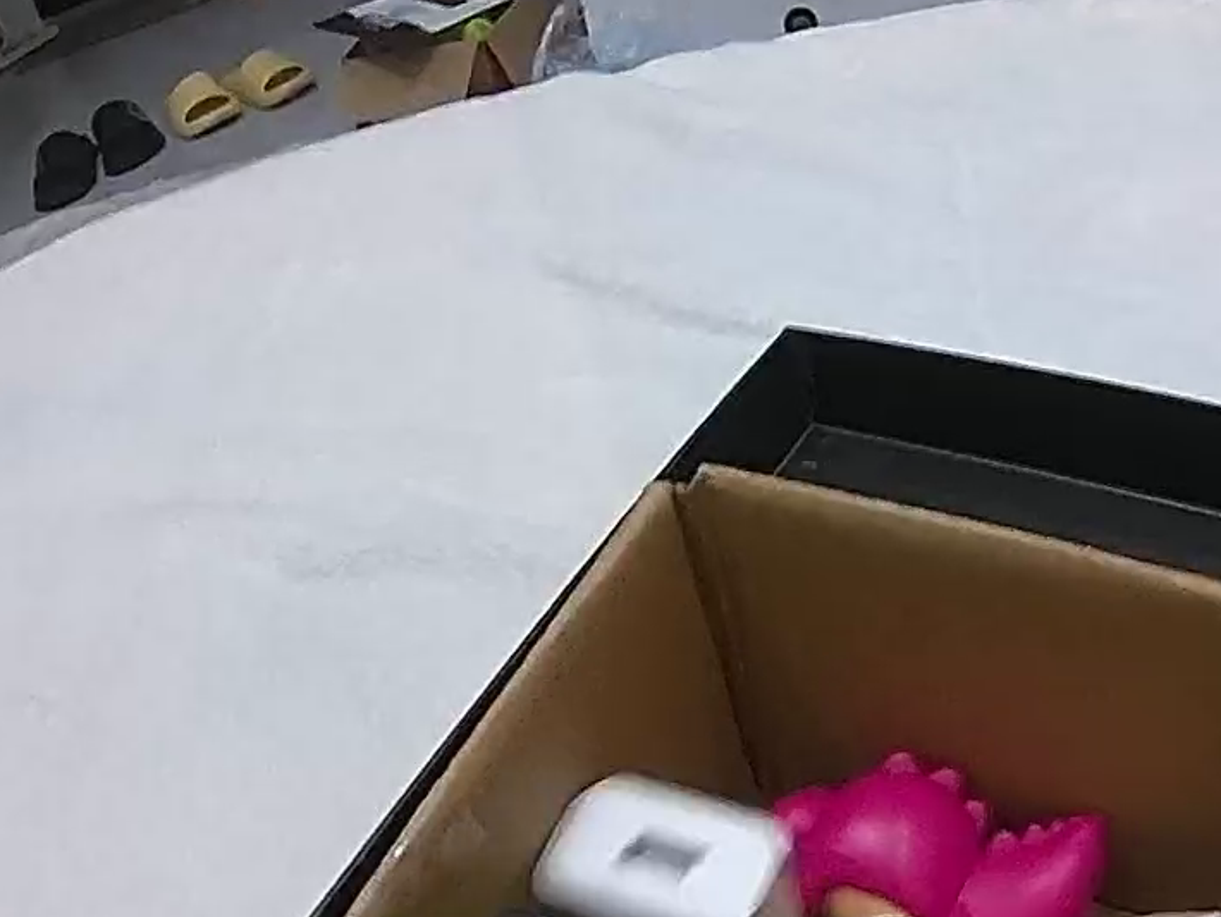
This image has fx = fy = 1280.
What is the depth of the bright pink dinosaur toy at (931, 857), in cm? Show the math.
True size ≈ 6.1 cm
Edges: (774, 811), (1091, 904)
Size in the image = √((1091 - 774)² + (904 - 811)²) = 330 px
Distance from the camera = focal length · true size / size in the image = 1280 · 6.1 / 330 = 23.7 cm
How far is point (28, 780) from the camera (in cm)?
34.8
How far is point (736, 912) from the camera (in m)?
0.20
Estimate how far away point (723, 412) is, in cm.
33.8
